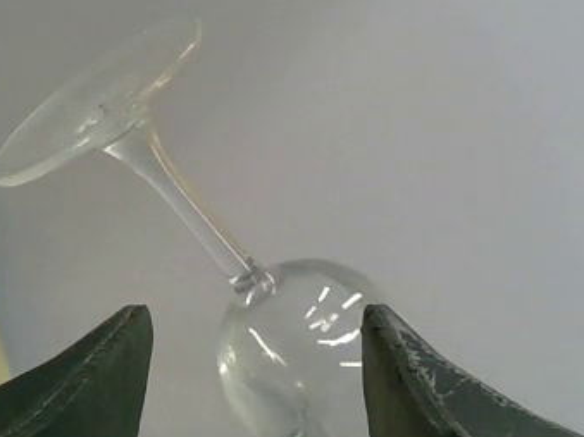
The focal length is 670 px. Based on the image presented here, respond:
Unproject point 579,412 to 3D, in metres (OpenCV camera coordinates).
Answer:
(0.264, 0.178, 0.613)

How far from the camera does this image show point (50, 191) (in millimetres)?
750

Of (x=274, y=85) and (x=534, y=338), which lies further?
(x=274, y=85)

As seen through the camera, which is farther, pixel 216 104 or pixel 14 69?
pixel 14 69

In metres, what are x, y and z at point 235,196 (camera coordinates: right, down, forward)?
(-0.059, -0.022, 0.698)

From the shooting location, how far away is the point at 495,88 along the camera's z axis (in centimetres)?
63.8

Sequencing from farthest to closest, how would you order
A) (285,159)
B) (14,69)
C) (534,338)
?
(14,69) → (285,159) → (534,338)

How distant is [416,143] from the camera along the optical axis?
2.149 feet

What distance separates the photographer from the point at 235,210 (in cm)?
69.7

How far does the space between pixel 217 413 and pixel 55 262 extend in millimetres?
246

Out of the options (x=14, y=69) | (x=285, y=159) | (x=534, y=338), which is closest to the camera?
(x=534, y=338)

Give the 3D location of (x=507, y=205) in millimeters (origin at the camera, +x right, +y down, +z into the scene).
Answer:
(203, -12, 632)

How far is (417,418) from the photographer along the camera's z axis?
0.286 feet

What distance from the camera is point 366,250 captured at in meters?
0.662

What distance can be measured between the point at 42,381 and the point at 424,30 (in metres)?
0.619

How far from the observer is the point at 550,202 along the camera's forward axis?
62.3 centimetres

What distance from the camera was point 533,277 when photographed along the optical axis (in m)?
0.625

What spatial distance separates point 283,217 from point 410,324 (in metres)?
0.165

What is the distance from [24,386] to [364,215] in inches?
22.79

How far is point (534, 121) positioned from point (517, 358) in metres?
0.223

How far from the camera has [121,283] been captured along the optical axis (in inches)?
28.38

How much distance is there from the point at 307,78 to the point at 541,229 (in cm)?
27.3
